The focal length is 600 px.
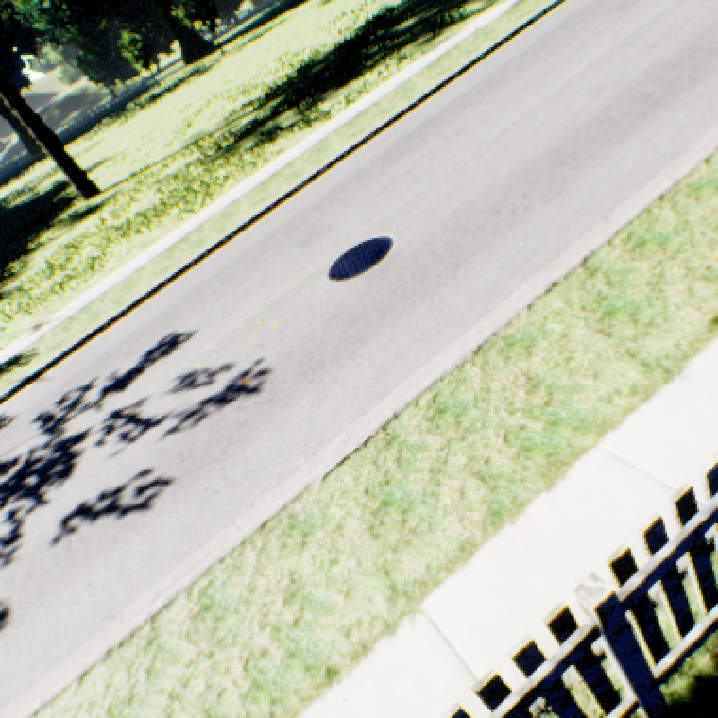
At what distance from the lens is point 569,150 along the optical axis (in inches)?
343

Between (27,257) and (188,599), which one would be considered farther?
(27,257)

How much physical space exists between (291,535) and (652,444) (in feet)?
10.2

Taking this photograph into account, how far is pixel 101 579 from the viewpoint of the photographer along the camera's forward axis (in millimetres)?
6503

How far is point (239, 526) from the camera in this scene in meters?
6.00

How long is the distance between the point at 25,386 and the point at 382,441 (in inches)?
393

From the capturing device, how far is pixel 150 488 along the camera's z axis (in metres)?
7.41

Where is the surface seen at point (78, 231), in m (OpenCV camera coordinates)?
(-10.04, -4.46, 24.29)

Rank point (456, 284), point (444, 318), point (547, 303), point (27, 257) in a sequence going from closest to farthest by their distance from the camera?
1. point (547, 303)
2. point (444, 318)
3. point (456, 284)
4. point (27, 257)

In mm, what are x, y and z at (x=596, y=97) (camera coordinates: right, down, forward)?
(3798, -4087, 9700)

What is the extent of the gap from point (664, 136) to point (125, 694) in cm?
847

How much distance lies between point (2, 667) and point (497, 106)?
11356mm

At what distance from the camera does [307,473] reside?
20.0ft

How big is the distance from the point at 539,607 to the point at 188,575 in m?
3.42

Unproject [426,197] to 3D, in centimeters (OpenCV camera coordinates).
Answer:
(115, -255, 1005)

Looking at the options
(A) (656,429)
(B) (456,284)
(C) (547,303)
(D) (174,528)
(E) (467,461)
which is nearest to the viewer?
(A) (656,429)

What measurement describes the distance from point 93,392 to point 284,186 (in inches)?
252

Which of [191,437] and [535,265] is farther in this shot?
[191,437]

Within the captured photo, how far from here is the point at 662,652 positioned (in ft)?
9.09

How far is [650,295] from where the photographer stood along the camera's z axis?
529 centimetres

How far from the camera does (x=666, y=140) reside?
24.8 ft

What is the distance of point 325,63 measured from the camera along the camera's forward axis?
2621cm
